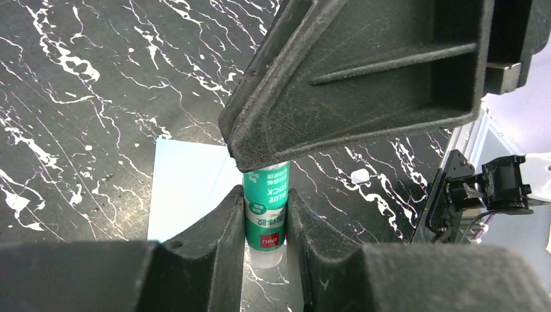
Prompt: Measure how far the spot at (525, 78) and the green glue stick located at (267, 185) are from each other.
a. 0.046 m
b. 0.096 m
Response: b.

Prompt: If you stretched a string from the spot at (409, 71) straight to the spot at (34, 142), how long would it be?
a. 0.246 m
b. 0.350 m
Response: b.

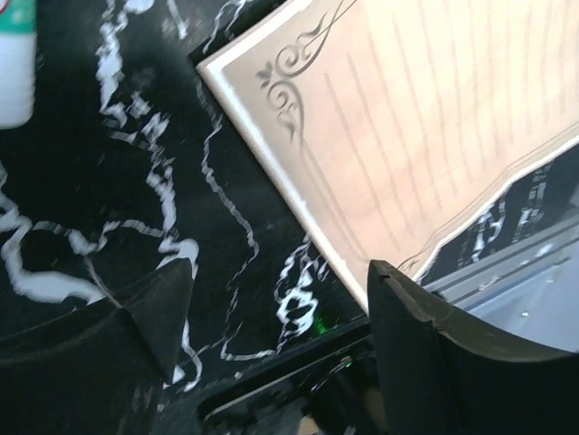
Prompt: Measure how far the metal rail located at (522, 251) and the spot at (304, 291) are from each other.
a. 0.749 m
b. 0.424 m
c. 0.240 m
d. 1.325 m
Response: c.

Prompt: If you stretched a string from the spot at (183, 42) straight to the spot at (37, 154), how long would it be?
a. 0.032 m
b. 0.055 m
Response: b.

